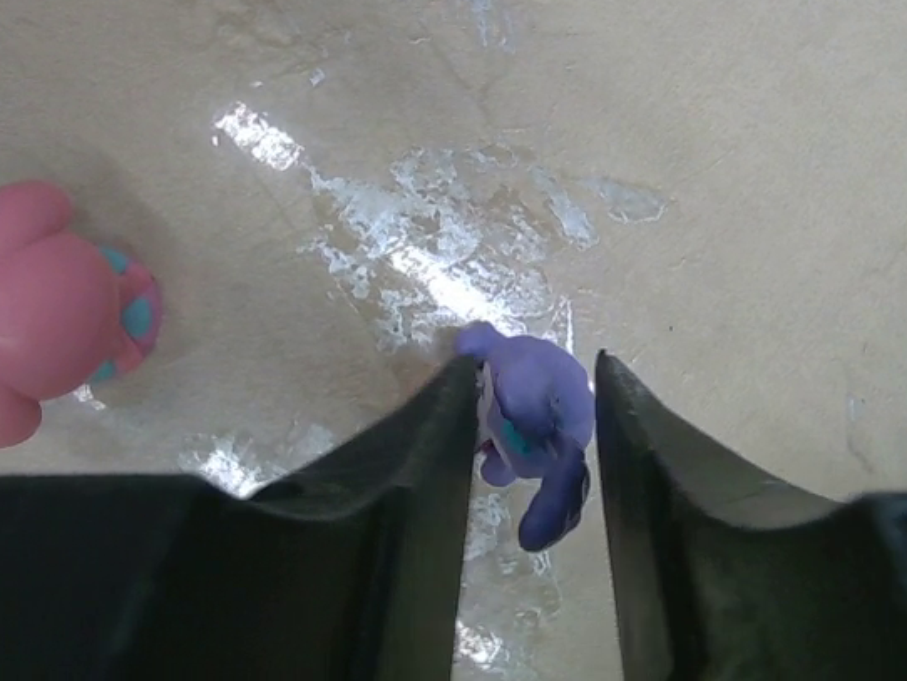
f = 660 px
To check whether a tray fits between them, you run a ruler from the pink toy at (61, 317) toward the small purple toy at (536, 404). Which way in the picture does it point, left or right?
Right.
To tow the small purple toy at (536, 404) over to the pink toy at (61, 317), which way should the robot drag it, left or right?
Left.
